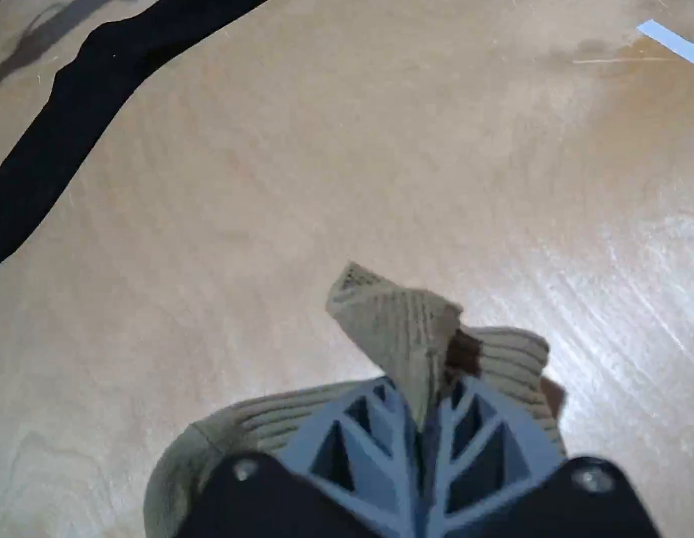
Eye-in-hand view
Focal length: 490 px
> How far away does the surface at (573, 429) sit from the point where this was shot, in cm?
around 13.5 cm
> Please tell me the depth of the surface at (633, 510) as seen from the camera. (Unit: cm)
around 6.2 cm
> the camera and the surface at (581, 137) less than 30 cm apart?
yes
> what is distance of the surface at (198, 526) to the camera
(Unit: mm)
around 69 mm
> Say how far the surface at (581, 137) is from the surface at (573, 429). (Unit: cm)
around 11.5 cm
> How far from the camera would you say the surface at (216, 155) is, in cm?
around 25.4 cm
